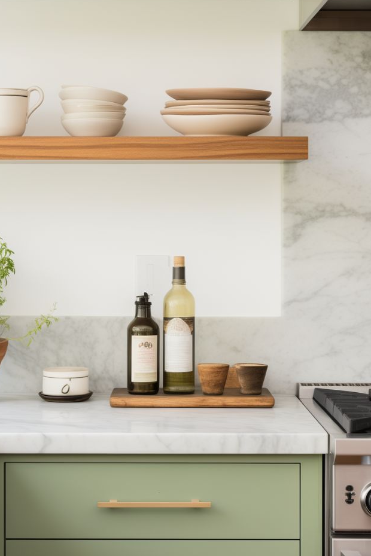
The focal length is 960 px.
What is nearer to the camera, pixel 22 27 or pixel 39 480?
pixel 39 480

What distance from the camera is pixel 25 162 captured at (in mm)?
2472

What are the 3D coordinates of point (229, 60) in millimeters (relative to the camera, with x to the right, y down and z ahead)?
(117, -571, 2501)

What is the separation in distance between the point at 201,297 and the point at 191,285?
0.04m

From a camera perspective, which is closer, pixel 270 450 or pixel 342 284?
pixel 270 450

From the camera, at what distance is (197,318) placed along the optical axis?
2.53 metres

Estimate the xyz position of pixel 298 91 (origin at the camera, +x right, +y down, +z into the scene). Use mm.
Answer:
(296, -485, 2493)

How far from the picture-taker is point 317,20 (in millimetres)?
2380

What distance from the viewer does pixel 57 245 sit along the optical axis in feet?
8.24

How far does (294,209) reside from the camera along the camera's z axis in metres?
2.51

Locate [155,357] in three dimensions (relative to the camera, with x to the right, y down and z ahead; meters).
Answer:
(-0.07, 0.19, 2.34)

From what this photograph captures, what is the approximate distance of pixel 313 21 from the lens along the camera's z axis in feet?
7.81

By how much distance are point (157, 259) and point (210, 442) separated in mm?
661

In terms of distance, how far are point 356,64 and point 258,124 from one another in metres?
0.42

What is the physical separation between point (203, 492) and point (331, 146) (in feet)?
3.21

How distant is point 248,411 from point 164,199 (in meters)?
0.60

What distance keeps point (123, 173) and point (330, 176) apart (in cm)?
54

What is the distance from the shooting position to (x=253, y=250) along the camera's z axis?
99.9 inches

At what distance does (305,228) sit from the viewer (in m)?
2.52

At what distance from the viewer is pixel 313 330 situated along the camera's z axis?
253cm
